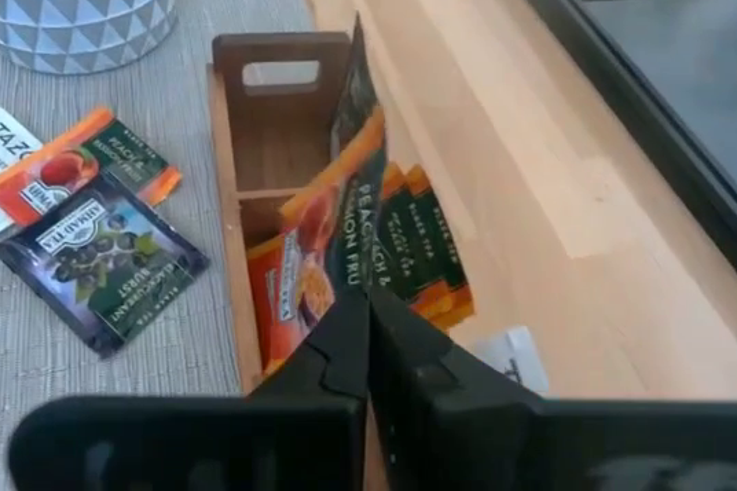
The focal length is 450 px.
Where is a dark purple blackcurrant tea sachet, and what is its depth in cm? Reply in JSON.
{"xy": [102, 257], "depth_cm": 21.5}
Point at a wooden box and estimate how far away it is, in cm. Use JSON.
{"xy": [270, 118], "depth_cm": 24.9}
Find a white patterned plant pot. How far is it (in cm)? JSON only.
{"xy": [65, 35], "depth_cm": 25.3}
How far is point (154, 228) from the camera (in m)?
0.226
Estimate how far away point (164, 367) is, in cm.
19.6
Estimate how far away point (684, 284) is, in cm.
25.1
